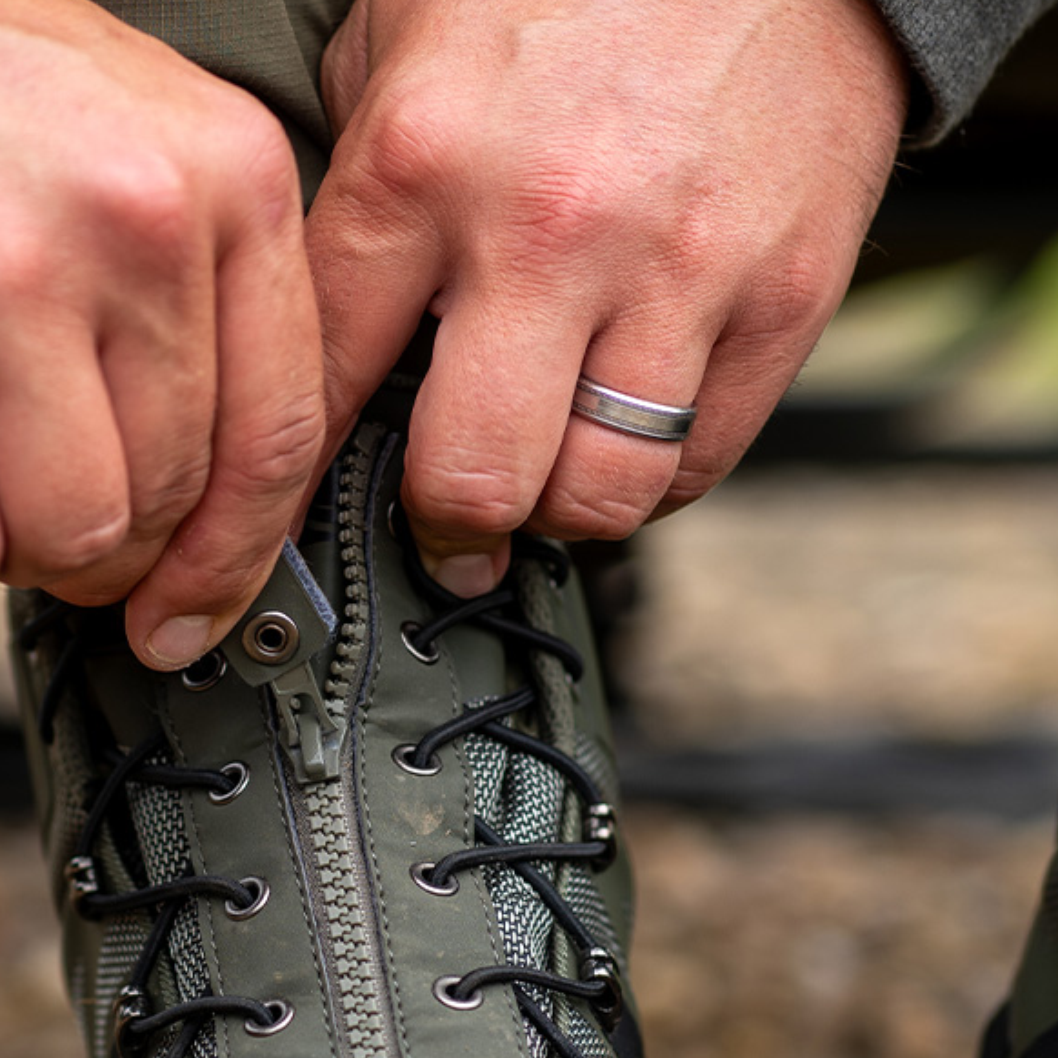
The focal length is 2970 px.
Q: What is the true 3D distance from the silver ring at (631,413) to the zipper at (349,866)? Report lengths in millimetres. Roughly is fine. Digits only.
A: 92
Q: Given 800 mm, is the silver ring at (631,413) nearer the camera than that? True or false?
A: true
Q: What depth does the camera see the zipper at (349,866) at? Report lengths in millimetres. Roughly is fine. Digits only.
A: 521
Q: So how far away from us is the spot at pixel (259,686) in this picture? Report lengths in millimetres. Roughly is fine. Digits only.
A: 530
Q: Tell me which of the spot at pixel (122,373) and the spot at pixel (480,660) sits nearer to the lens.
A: spot at pixel (122,373)
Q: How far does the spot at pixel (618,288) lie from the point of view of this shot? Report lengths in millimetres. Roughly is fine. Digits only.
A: 501
